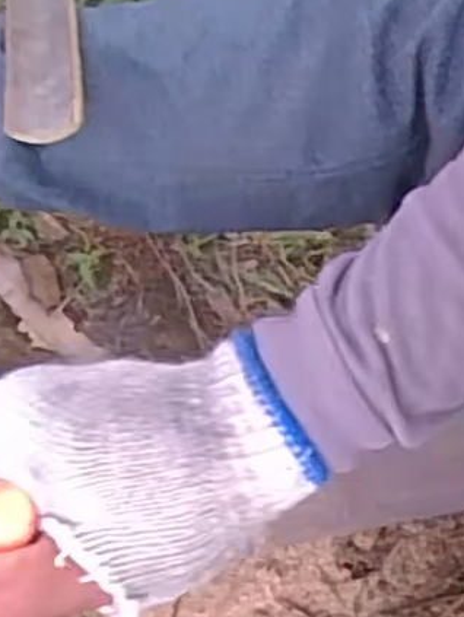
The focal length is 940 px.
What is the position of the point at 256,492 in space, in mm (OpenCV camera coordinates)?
(8, 58, 299)

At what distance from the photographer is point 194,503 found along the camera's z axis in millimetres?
291

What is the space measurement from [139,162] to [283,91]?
0.09 m

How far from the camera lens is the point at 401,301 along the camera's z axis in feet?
0.96

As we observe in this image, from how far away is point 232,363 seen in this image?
31.6 centimetres

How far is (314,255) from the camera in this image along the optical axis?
2.208 ft

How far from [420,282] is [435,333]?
1.7 centimetres

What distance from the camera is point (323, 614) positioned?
560 millimetres

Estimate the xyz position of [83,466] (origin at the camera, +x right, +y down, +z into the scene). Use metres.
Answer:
(-0.044, 0.047, 0.286)

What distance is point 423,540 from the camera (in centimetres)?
57.3

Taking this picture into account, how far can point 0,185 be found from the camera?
51.3 centimetres

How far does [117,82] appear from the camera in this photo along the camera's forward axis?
48.6cm

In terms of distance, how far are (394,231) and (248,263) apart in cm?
36.7

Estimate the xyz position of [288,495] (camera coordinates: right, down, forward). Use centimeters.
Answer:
(1.9, 6.1, 30.5)

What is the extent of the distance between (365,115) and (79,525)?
264 mm

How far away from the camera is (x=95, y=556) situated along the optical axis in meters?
0.28
